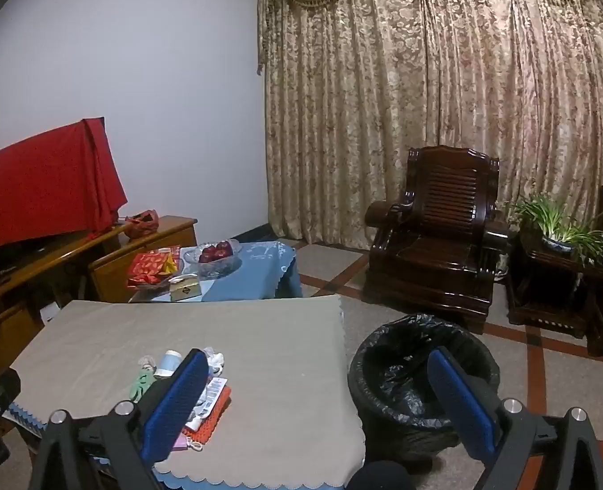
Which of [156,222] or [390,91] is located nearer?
[156,222]

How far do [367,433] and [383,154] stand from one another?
7.222ft

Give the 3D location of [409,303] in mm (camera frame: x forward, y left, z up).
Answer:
(1645, -698, -374)

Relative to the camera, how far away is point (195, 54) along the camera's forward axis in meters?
1.908

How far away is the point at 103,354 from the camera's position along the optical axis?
64.4 centimetres

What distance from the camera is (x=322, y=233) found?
2782 mm

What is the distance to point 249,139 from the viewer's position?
8.831 feet

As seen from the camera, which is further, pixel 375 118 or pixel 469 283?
pixel 375 118

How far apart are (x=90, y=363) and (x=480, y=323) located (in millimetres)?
1802

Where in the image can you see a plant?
(558, 231)

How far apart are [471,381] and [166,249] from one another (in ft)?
4.049

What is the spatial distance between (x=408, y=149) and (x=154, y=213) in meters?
1.963

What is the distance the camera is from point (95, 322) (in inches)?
31.87

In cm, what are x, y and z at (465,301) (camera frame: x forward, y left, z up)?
(127.7, -89.6, -29.1)

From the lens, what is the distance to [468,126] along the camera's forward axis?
166.5 centimetres

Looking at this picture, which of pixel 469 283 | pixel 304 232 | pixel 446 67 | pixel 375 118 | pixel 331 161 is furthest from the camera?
pixel 304 232

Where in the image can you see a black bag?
(424,378)

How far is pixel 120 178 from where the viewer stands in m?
1.678

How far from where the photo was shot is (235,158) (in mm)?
2590

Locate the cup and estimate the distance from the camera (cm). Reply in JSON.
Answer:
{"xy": [170, 362], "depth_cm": 57.8}
